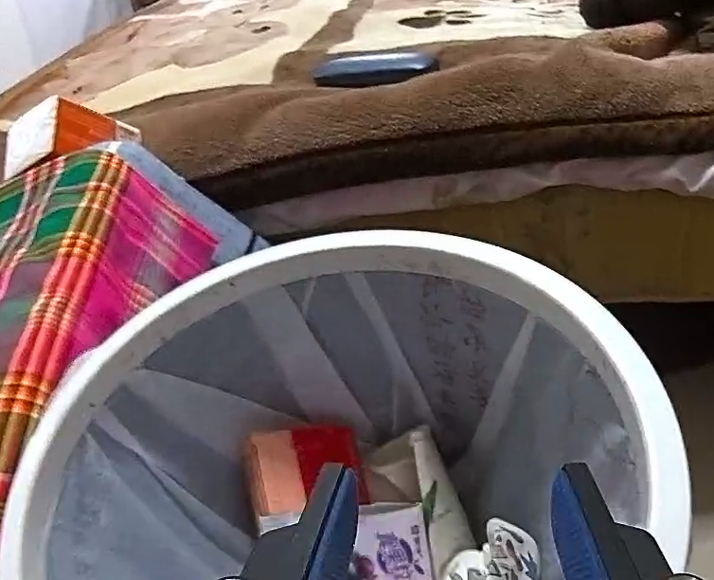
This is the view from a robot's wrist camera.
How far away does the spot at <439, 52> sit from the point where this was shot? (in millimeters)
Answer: 658
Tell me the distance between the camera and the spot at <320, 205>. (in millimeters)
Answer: 558
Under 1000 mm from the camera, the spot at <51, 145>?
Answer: Yes.
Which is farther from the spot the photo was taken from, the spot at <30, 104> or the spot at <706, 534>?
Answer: spot at <30, 104>
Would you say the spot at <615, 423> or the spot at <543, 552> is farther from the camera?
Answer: spot at <543, 552>
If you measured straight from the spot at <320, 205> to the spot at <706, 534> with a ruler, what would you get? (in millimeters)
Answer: 568
